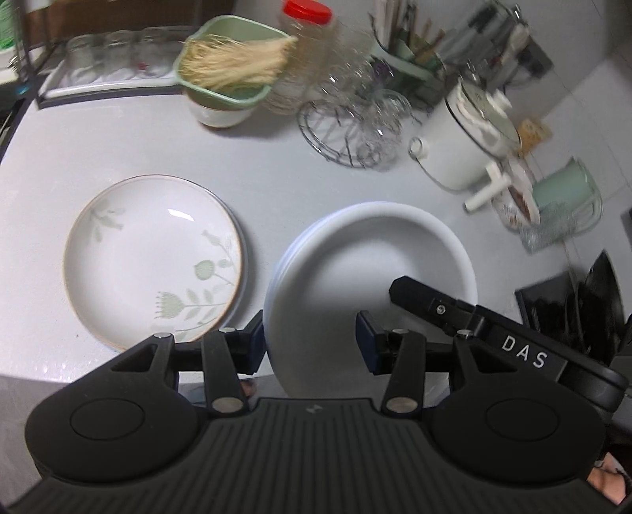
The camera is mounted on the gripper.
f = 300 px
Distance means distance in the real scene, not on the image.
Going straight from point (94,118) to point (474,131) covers 0.625 meters.
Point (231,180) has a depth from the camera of 0.377 meters.
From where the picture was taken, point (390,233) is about 0.155 meters away.
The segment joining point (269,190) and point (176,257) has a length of 0.157 meters.
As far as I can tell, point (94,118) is 0.327 meters from the camera.
